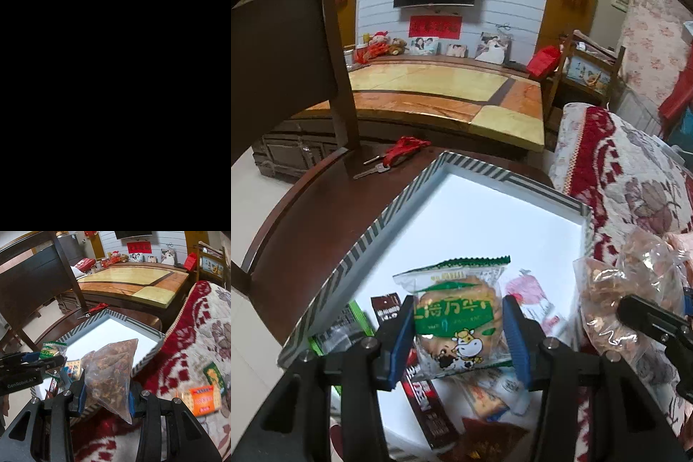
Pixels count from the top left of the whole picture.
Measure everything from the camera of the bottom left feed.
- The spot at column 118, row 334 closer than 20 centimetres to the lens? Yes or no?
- No.
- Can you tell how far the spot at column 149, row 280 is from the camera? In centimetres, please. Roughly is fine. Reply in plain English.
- The spot at column 149, row 280 lies at roughly 58 centimetres from the camera.
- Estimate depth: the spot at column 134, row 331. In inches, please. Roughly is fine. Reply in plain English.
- Looking through the camera, the spot at column 134, row 331 is about 12 inches away.
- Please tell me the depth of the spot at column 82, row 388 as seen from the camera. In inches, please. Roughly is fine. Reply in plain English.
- The estimated depth of the spot at column 82, row 388 from the camera is 3 inches.
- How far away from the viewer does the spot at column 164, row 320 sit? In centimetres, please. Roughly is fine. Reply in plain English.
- The distance between the lens and the spot at column 164, row 320 is 42 centimetres.
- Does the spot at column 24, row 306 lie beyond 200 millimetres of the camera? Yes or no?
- Yes.
